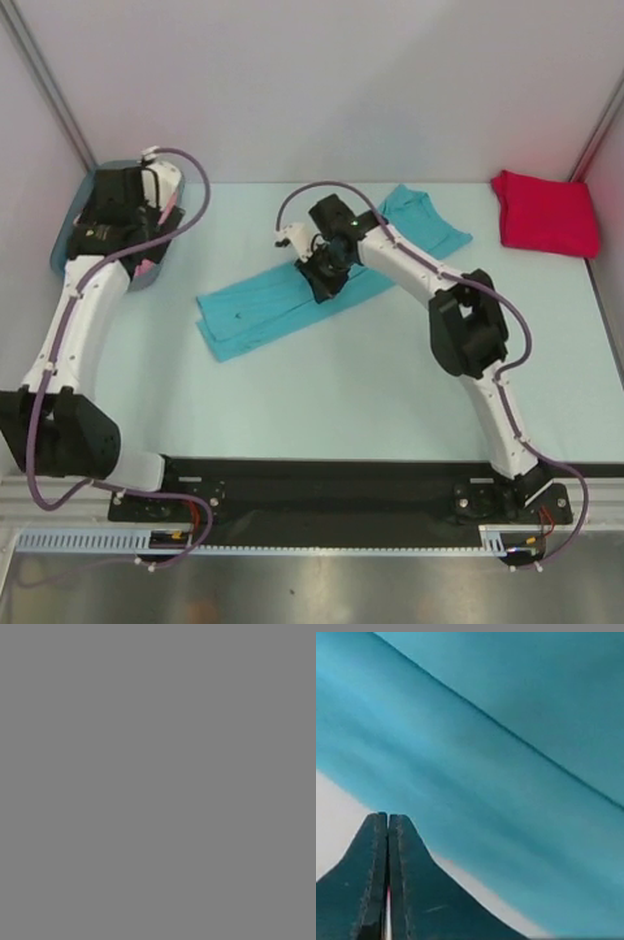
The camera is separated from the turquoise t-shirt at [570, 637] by 0.16 metres.
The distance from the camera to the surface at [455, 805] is 0.18 metres.
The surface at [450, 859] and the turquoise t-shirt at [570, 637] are 0.08 metres apart.
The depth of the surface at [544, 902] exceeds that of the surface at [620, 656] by 0.04 metres.
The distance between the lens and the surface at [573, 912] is 0.20 metres.
